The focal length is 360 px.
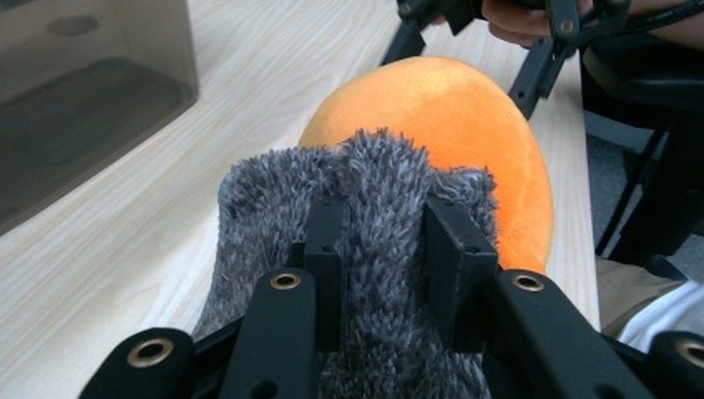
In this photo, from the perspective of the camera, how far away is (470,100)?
14.7 cm

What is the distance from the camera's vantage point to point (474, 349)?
0.079m

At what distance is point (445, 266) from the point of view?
81 mm

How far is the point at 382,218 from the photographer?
94 millimetres

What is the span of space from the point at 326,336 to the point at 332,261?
0.057ft

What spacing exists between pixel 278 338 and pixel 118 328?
0.170 metres

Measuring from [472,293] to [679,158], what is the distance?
16.86 inches

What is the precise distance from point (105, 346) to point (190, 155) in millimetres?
137

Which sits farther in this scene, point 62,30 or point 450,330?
point 62,30

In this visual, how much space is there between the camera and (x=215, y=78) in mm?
329

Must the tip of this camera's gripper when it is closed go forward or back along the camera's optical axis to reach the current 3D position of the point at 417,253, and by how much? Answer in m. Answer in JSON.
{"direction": "back", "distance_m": 0.020}

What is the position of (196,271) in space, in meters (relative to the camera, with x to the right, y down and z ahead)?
(-0.088, 0.041, 0.205)

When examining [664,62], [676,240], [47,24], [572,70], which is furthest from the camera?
[676,240]

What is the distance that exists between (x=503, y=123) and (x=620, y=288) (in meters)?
0.279

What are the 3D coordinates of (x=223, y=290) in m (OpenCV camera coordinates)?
(-0.040, 0.028, 0.113)

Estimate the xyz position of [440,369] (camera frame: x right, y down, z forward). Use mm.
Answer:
(21, 41, 87)

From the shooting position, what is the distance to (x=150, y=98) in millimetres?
258

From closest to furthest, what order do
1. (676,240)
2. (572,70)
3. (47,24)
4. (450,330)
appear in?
(450,330) → (47,24) → (572,70) → (676,240)

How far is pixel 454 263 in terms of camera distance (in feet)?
0.252

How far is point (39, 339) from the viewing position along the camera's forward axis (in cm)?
17.5

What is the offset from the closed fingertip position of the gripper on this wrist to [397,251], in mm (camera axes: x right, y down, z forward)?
(2, 6, -22)

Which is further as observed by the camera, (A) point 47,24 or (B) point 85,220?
(B) point 85,220

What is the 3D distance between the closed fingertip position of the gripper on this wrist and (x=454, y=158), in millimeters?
46

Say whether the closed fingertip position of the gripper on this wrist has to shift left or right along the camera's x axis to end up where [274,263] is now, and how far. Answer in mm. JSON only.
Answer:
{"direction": "left", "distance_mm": 32}

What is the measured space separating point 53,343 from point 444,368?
0.192 m

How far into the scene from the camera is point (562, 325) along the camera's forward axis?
2.33 inches

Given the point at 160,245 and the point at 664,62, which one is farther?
the point at 664,62
